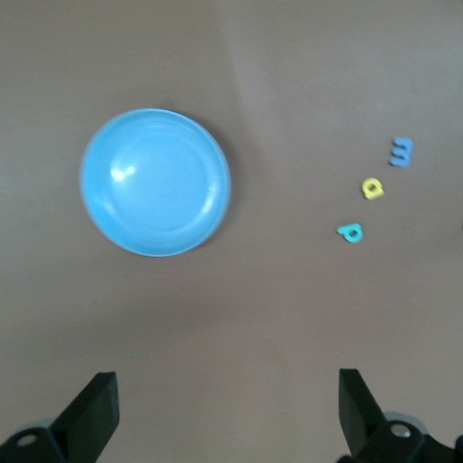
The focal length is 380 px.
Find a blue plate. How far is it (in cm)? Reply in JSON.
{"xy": [155, 185], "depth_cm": 51.9}
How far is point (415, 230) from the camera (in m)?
0.535
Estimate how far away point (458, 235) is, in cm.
53.7
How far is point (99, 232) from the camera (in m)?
0.538
